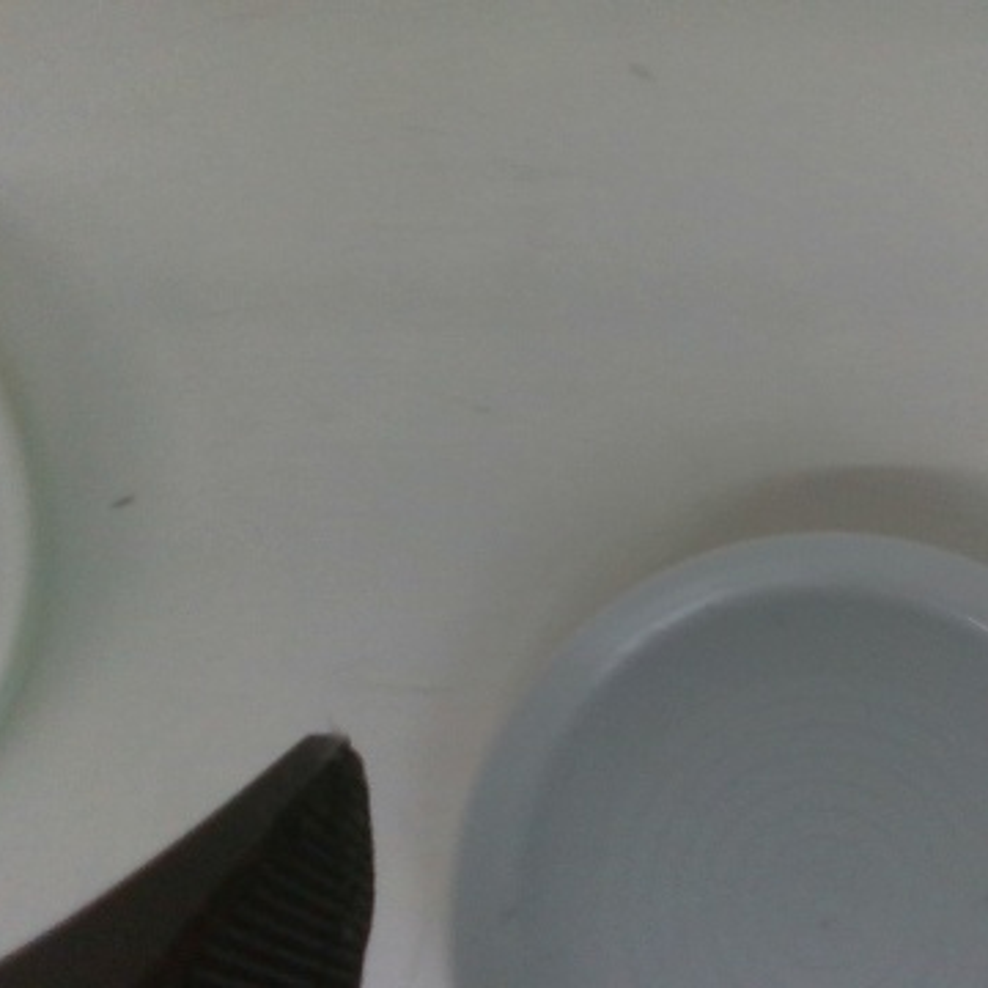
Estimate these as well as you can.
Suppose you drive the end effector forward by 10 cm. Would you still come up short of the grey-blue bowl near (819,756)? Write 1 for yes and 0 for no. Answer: 1
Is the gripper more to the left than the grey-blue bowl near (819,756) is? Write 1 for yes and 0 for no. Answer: 1
